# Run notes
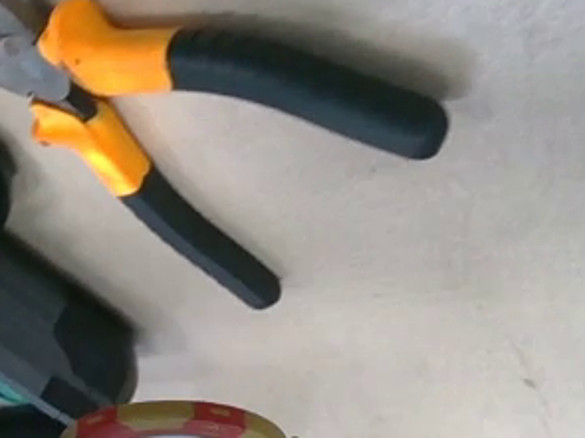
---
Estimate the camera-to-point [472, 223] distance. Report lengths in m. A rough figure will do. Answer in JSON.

{"value_m": 0.21}

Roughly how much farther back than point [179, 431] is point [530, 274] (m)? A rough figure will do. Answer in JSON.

{"value_m": 0.08}

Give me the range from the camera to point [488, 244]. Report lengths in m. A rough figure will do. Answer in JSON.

{"value_m": 0.22}

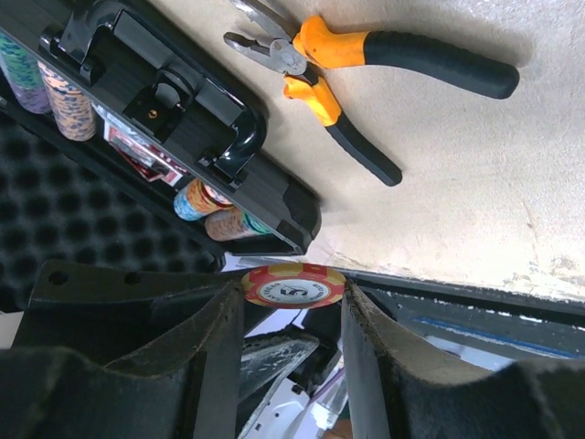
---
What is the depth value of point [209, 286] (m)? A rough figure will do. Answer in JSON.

{"value_m": 0.17}

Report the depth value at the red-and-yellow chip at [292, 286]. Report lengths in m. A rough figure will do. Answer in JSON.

{"value_m": 0.15}

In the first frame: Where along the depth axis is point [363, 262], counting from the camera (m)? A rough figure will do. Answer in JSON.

{"value_m": 0.24}

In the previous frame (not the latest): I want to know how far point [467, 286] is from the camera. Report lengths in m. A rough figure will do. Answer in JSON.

{"value_m": 0.23}

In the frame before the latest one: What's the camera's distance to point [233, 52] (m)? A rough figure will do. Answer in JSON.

{"value_m": 0.18}

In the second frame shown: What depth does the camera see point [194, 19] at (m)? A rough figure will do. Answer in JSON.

{"value_m": 0.23}

